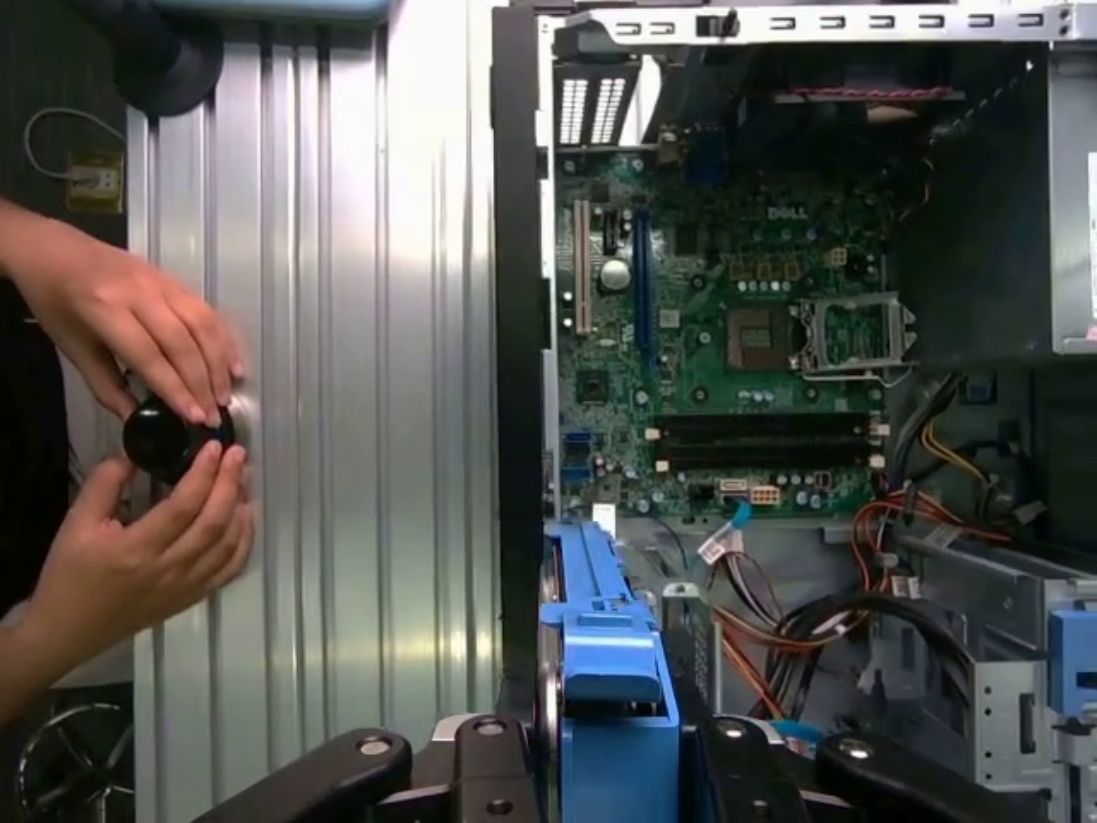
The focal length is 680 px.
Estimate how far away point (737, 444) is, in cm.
44.5
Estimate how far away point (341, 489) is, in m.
0.468
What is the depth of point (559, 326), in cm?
44.4
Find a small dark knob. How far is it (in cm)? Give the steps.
Pixel: (161, 444)
Edges: (151, 396), (195, 459)
Size in pixels = √((195 − 151)² + (459 − 396)²) = 77 px
True size ≈ 4.8 cm
Distance = focal length × true size / size in pixels = 680 × 4.8 / 77 = 42.4 cm
